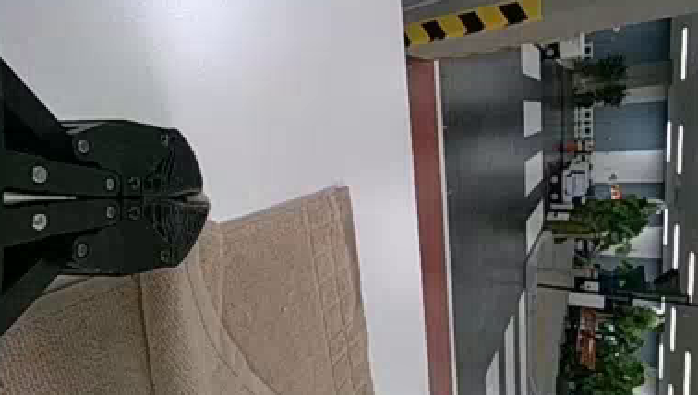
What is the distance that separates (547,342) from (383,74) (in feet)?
29.133

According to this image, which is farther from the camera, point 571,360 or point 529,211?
point 571,360

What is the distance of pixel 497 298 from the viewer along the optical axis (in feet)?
15.369

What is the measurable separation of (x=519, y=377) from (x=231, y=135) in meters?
6.606

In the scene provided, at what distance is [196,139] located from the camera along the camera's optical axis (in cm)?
29.6

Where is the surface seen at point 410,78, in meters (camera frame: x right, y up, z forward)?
(0.401, 0.778, 2.620)

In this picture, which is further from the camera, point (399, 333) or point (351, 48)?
point (399, 333)

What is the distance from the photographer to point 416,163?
271.7 cm

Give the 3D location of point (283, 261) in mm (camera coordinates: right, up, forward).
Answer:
(-60, -58, 364)

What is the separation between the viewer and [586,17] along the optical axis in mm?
1922

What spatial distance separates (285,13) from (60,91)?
21.5cm

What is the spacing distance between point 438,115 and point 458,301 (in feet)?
5.296

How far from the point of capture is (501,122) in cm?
483.8

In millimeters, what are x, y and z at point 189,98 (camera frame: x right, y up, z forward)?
(-118, 73, 291)

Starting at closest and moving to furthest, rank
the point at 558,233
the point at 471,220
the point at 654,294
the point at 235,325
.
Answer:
the point at 235,325 < the point at 471,220 < the point at 654,294 < the point at 558,233

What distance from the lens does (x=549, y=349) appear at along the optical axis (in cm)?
827.0

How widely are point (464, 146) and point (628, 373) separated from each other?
8999 mm

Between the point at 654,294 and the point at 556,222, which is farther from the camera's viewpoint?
the point at 556,222

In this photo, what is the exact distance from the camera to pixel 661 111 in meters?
12.178

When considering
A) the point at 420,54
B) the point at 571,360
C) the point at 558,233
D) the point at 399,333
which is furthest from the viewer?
the point at 571,360

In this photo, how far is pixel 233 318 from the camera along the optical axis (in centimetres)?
31.7

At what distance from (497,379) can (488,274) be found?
138.5cm

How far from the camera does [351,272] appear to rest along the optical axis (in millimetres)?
446
